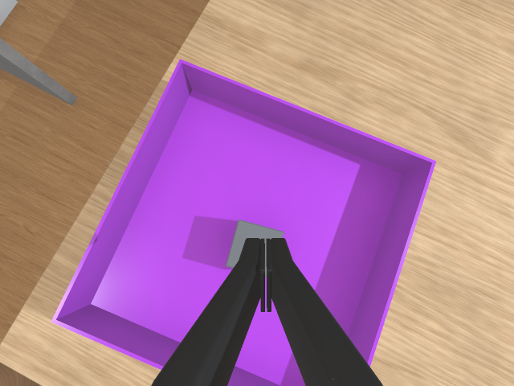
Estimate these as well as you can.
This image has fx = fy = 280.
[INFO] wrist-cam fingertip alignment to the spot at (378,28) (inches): 6 to the right and 6 up
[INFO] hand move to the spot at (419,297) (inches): 7 to the right, 6 down and 5 forward
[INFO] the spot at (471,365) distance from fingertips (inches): 13
